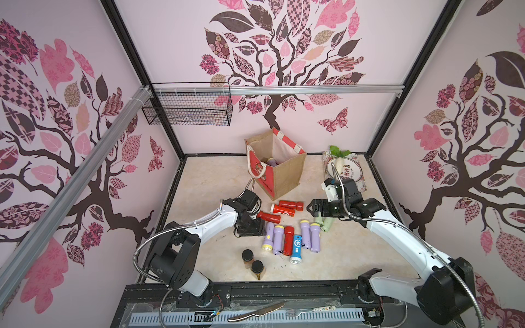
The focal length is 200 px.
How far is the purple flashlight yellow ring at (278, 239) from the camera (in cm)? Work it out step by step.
Edges: (278, 225), (278, 253)
Actual size ≈ 12.2 cm
Apparent size = 253 - 225 = 28 px
Depth = focal length × actual size / apparent size = 200 × 12.2 / 28 = 87.1 cm
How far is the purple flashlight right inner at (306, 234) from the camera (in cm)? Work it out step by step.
Edges: (304, 219), (307, 249)
Actual size ≈ 12.8 cm
Apparent size = √((307 - 304)² + (249 - 219)²) = 30 px
Depth = focal length × actual size / apparent size = 200 × 12.8 / 30 = 85.3 cm
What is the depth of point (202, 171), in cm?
115.2
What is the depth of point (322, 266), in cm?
82.9
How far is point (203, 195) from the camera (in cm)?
104.7
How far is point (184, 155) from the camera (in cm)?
125.9
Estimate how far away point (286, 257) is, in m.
0.843
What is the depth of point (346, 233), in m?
0.912
